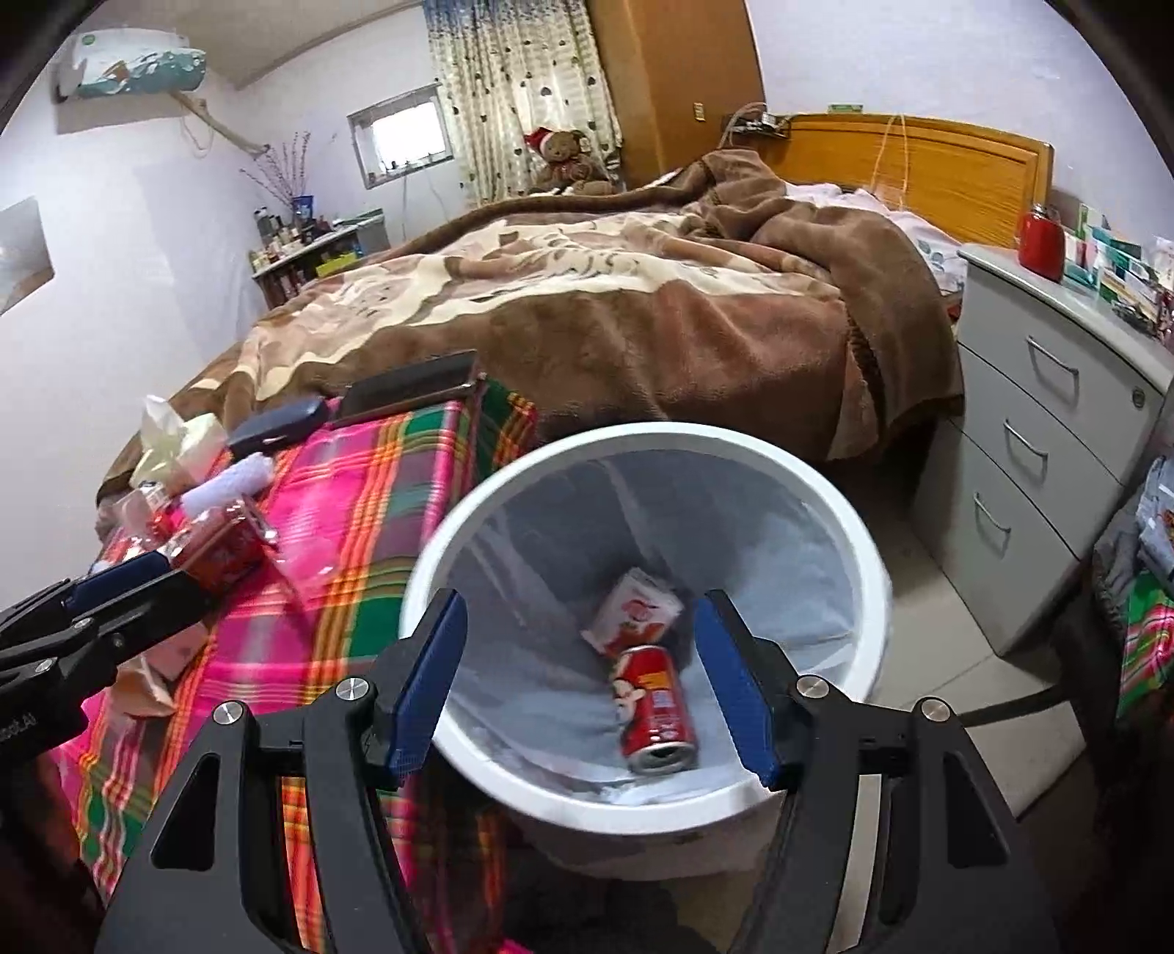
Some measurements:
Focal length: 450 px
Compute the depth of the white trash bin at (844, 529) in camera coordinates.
19.9 centimetres from the camera.
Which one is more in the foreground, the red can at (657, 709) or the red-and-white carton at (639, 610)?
The red can, it seems.
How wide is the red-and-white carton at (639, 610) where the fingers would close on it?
Just about 5.3 centimetres.
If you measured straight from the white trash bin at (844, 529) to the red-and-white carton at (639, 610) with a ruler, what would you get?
The distance is about 16.5 centimetres.
